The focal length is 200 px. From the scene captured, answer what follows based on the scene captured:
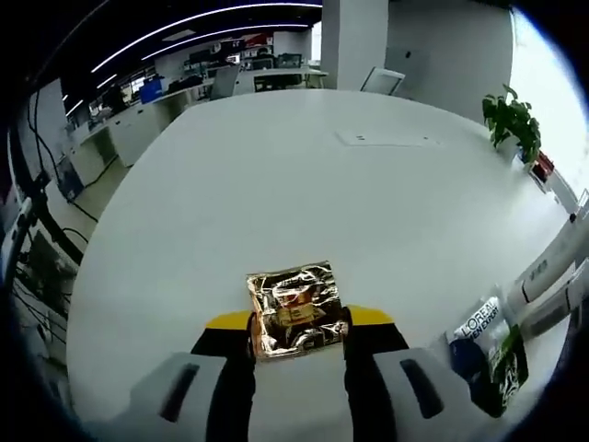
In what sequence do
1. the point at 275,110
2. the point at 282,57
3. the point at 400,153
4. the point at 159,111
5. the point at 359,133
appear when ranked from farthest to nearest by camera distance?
1. the point at 282,57
2. the point at 159,111
3. the point at 275,110
4. the point at 359,133
5. the point at 400,153

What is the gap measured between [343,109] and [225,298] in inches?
21.27

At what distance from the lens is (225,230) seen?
0.612ft

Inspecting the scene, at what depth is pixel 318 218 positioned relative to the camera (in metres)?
0.20

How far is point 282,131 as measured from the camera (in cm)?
35.5

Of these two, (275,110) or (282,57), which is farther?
(282,57)

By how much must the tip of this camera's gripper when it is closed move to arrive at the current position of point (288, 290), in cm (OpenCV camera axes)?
(-0.5, 0.0, 1.0)

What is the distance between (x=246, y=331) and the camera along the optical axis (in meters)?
0.08

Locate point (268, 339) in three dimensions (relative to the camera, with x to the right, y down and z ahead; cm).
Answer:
(-2.1, 7.9, 11.1)

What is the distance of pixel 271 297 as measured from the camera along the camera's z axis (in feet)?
0.43

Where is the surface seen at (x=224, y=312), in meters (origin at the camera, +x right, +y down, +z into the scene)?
(-0.058, 0.072, 0.131)

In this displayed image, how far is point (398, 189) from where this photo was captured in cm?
23.1

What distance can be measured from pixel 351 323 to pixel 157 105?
253.5 centimetres

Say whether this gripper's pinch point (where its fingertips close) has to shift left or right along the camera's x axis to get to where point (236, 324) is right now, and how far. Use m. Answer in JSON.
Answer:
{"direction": "left", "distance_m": 0.029}

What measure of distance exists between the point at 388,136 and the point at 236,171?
313 millimetres

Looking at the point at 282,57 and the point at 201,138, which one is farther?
the point at 282,57

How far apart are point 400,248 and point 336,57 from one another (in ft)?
8.92

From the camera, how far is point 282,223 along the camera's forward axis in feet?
0.63

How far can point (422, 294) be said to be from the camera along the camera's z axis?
136 millimetres

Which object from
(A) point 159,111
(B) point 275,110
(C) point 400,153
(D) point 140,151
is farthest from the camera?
(D) point 140,151

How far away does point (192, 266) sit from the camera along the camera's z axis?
0.16 metres

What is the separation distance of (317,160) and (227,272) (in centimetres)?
19.7

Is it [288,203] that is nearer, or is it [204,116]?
[288,203]

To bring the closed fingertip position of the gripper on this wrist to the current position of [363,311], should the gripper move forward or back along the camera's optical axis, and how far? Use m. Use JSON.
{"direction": "back", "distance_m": 0.032}

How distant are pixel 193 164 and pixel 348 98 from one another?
0.58 meters

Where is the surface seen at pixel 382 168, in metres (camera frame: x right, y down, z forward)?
(0.123, -0.076, 0.262)

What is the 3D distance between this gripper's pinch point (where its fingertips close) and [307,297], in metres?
0.01
